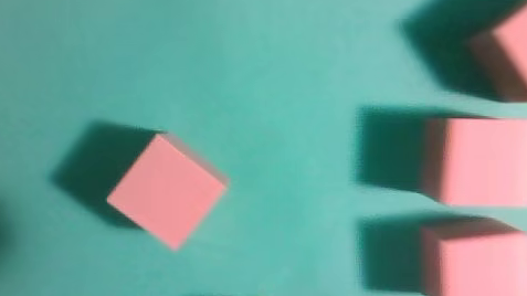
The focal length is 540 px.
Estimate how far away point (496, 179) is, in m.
0.189
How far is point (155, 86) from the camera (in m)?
0.213
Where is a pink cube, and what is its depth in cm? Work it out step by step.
Location: (170, 188)
Opposite edges: (141, 225), (196, 156)
Size in pixels = √((196 - 141)² + (225 - 156)²) = 88 px
Physical size ≈ 3.2 cm
Distance from the camera = focal length × physical size / size in pixels = 540 × 3.2 / 88 = 19.6 cm
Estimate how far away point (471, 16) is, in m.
0.207
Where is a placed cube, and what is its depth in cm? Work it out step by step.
Location: (482, 160)
Opposite edges: (483, 118), (483, 205)
Size in pixels = 205 - 118 = 87 px
Physical size ≈ 3.0 cm
Distance from the camera = focal length × physical size / size in pixels = 540 × 3.0 / 87 = 18.6 cm
